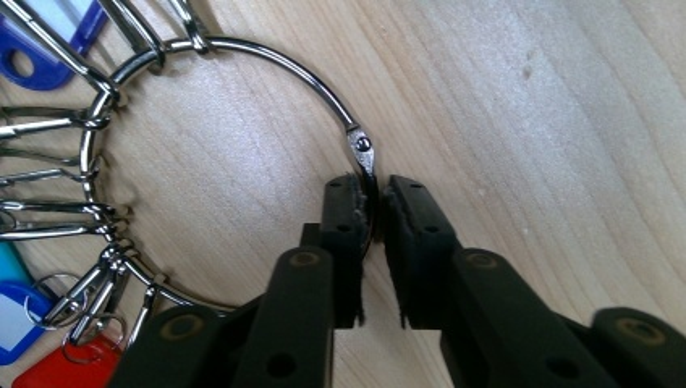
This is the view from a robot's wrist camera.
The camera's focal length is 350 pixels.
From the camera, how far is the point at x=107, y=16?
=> 9.6 centimetres
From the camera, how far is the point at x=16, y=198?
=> 11.3 centimetres
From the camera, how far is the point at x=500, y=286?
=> 6.2 centimetres
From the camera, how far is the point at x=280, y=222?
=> 11.7 centimetres
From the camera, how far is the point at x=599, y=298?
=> 12.1 centimetres
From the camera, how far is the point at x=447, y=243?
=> 7.3 centimetres
